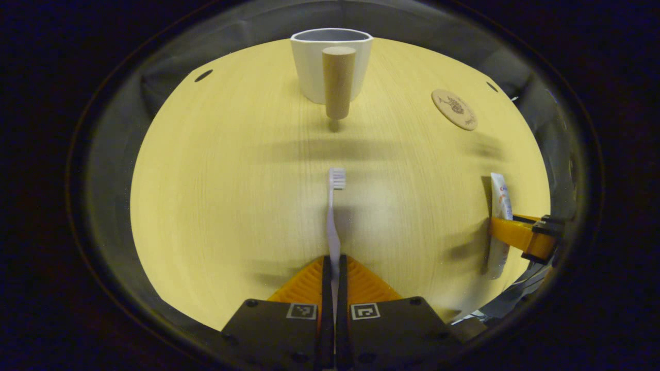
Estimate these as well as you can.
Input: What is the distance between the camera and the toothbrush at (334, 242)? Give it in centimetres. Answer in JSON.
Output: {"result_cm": 13.8}
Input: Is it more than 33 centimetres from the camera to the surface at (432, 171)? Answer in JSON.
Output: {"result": false}
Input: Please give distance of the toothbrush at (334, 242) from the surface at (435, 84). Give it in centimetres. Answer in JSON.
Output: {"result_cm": 34.4}
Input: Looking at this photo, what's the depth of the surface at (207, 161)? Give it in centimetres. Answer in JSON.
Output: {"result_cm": 16.1}
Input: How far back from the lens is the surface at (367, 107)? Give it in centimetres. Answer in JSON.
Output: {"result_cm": 17.9}
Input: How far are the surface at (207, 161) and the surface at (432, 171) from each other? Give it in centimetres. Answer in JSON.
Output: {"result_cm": 27.1}
